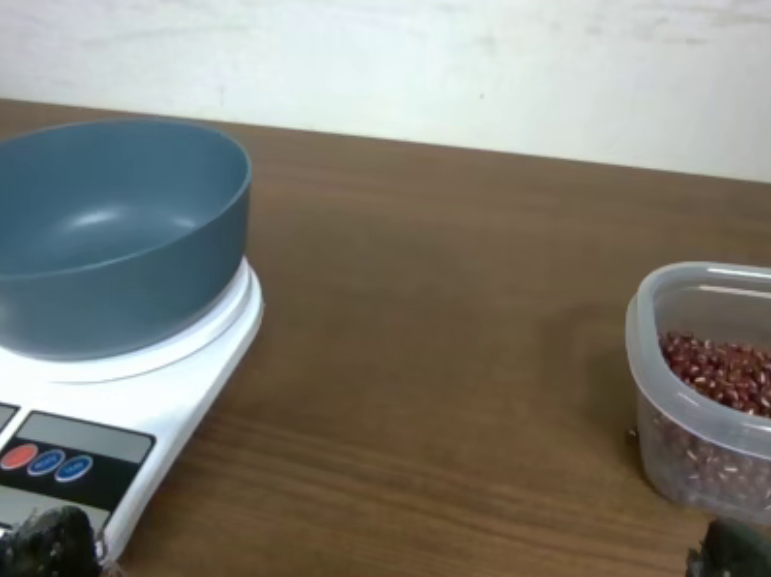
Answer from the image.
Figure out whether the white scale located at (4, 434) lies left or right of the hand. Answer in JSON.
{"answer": "left"}
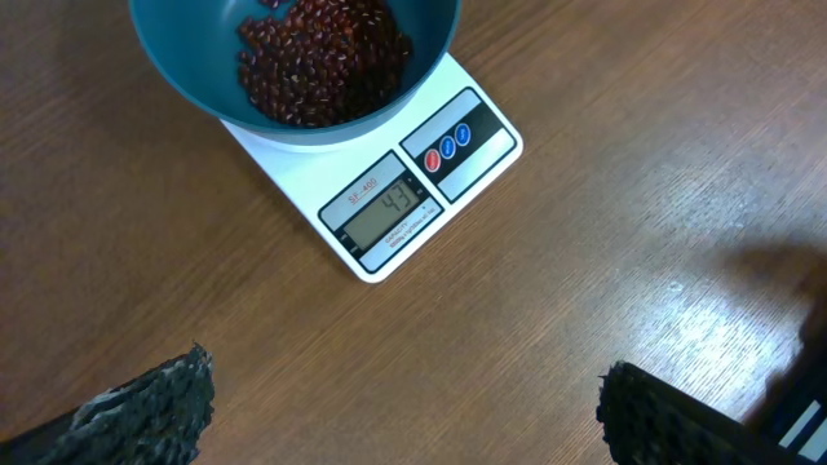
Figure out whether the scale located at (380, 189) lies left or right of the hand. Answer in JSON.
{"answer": "left"}
